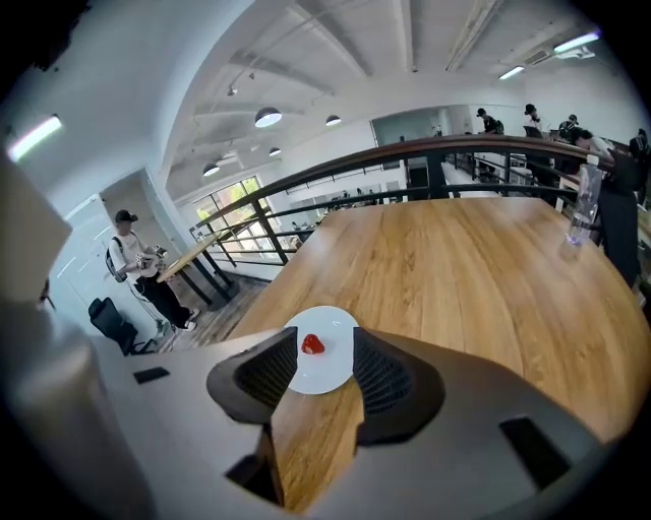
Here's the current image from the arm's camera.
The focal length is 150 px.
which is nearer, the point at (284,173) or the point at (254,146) The point at (254,146).
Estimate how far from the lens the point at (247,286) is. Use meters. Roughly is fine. 1.6m.
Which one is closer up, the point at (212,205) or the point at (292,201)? The point at (212,205).
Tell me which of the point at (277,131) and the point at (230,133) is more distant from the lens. The point at (277,131).
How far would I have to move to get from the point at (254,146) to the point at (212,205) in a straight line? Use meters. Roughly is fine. 2.4m.
